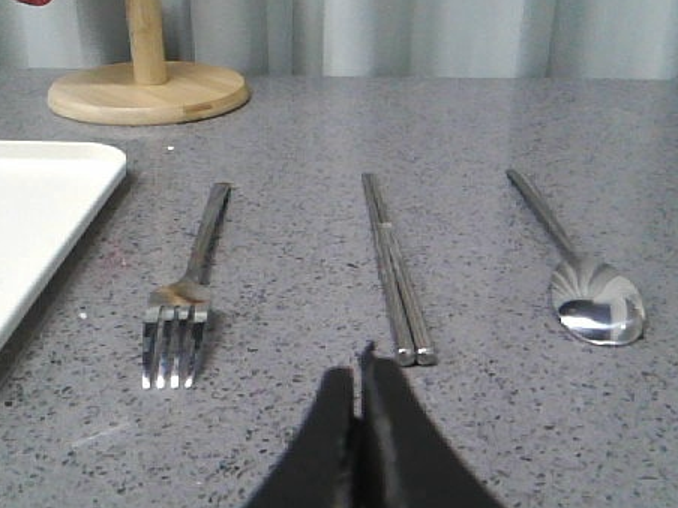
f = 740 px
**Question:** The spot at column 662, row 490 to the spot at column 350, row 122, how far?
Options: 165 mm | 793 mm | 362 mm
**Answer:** 362 mm

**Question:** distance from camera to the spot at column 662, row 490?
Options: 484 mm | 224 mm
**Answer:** 224 mm

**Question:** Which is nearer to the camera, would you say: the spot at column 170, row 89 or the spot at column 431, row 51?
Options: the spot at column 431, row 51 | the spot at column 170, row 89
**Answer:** the spot at column 170, row 89

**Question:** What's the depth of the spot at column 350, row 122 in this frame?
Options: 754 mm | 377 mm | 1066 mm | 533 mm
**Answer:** 533 mm

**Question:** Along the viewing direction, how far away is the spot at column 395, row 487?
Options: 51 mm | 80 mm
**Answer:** 80 mm

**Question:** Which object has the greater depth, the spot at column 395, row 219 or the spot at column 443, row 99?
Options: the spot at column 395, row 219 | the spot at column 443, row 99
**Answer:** the spot at column 443, row 99

